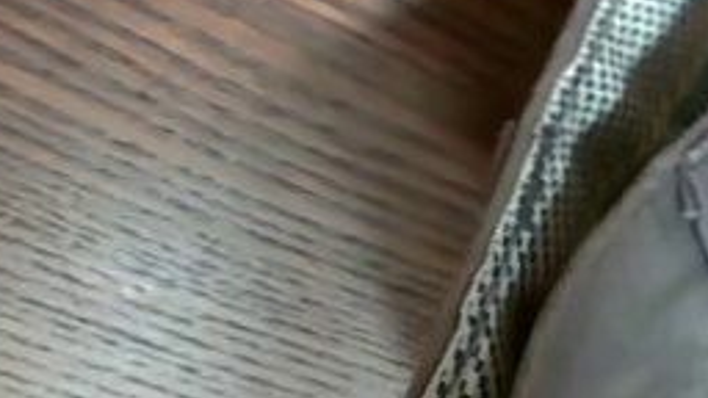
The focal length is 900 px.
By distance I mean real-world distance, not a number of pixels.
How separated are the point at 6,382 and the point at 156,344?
0.082ft

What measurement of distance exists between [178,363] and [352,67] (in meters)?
0.057

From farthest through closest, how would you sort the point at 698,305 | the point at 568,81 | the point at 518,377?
the point at 698,305 > the point at 568,81 > the point at 518,377

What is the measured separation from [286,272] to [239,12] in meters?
0.040

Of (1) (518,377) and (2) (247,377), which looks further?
(2) (247,377)

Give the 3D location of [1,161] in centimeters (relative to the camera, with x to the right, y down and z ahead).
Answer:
(-4.9, -0.5, 13.2)

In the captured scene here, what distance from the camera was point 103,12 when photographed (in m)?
0.123

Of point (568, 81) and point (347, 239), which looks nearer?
point (568, 81)

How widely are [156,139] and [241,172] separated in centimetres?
1.3

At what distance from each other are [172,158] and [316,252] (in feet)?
0.083

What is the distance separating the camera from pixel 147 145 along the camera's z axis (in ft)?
0.431

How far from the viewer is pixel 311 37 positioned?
125mm

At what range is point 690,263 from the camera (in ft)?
0.436

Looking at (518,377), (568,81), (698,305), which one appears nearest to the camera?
(518,377)

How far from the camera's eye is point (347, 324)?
0.474ft

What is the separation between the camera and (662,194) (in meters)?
0.127

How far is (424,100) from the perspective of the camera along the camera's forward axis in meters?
0.128

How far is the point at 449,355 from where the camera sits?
89mm

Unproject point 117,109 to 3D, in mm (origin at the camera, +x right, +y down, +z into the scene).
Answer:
(-32, -12, 129)

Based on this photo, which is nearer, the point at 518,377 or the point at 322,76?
the point at 518,377

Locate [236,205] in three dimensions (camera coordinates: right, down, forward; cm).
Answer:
(-1.7, 0.1, 13.5)

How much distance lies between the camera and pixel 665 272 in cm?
13.2

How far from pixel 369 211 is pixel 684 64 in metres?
0.050
